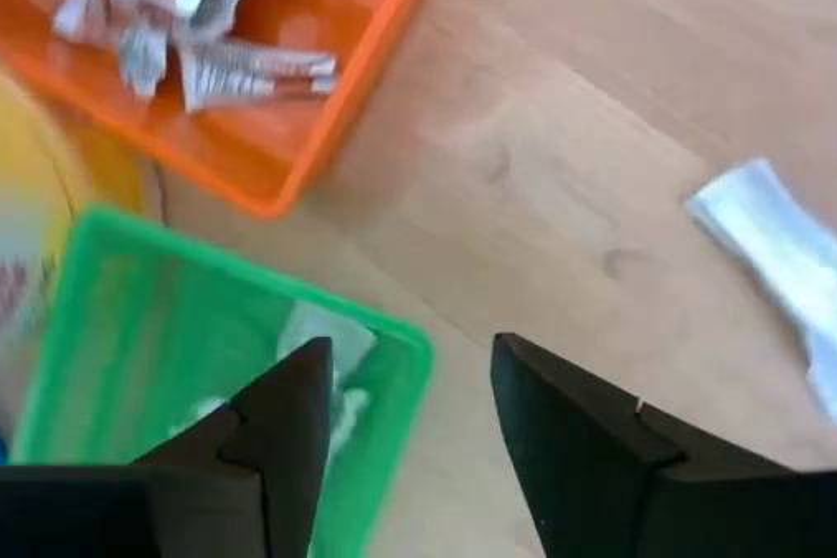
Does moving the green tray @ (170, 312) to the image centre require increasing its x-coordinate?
yes
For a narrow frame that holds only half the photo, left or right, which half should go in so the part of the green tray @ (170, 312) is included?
left
